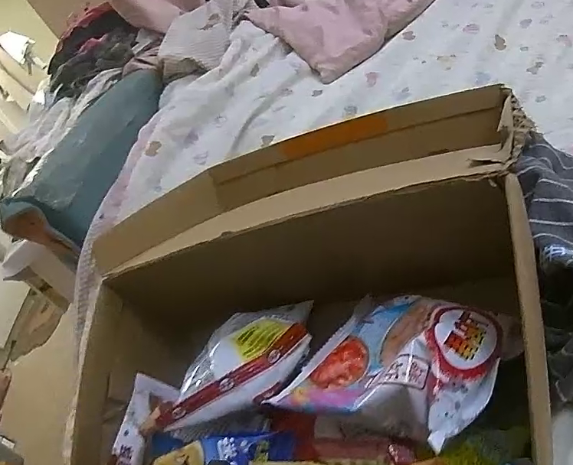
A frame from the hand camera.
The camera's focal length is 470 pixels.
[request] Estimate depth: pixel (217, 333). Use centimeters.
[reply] 30.1 cm.
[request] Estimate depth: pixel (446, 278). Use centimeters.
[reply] 27.7 cm.
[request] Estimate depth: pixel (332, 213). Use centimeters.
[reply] 24.1 cm.
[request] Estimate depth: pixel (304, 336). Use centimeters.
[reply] 24.5 cm.
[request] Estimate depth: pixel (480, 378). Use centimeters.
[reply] 18.7 cm.
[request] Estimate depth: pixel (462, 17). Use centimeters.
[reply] 63.5 cm.
